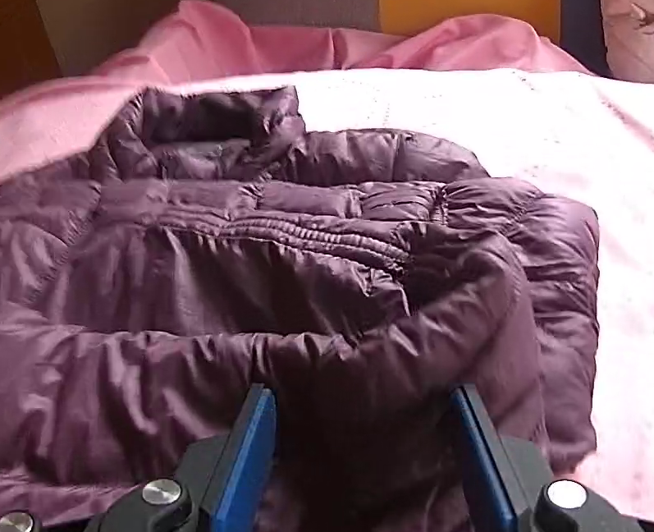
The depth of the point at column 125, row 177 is thirty-three centimetres.
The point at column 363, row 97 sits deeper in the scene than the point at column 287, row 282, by twenty-six centimetres.
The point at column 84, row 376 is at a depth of sixteen centimetres.
